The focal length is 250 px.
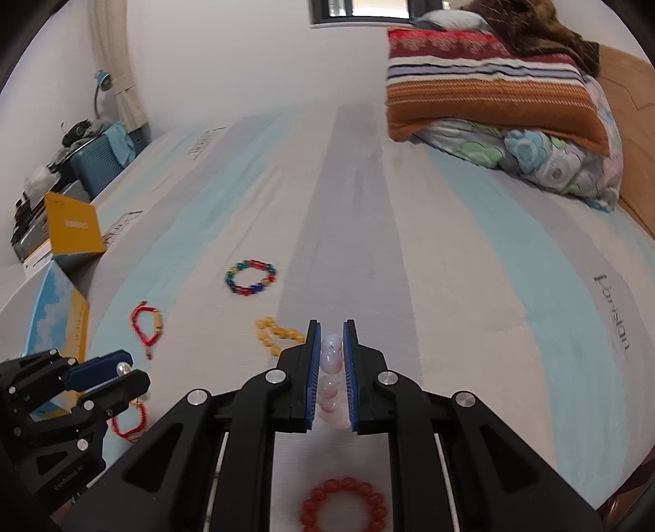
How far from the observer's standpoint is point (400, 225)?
1.233 feet

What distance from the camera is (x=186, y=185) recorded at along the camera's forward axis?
57.7cm

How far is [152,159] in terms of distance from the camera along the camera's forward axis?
793 millimetres

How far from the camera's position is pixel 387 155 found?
59.6 cm

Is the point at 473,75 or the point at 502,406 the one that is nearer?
the point at 502,406

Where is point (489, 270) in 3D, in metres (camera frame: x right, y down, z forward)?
(0.207, 0.005, 0.292)

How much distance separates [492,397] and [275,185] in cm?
52.4

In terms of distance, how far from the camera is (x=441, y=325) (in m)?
0.246

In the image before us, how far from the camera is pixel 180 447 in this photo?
0.043 meters

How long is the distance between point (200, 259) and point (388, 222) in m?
0.297

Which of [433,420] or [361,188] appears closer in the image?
[433,420]

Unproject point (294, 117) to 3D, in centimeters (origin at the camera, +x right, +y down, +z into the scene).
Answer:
(-15.8, -58.8, 85.9)

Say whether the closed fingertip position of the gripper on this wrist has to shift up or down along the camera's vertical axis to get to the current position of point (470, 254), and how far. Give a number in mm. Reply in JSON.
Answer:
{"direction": "up", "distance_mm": 53}

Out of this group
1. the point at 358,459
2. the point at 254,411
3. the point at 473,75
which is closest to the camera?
the point at 254,411

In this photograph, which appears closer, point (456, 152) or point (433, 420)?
point (433, 420)

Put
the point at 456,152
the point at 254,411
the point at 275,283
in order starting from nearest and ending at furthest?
the point at 254,411, the point at 275,283, the point at 456,152

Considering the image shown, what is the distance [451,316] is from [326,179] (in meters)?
0.380

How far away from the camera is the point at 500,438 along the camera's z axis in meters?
0.046

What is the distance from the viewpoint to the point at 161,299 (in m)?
0.291

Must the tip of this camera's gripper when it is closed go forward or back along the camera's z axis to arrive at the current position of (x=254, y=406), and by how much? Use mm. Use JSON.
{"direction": "back", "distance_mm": 65}

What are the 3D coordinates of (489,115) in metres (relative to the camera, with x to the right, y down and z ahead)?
(0.386, -0.379, 0.458)

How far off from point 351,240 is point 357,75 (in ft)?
2.975

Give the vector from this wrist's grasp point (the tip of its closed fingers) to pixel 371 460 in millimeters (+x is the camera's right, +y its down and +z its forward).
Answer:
(29, 123, 32)

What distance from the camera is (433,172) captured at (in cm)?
52.2

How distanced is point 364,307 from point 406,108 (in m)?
0.600

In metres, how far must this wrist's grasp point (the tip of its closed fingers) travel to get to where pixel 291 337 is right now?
0.131

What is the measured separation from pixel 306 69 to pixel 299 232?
2.985 ft
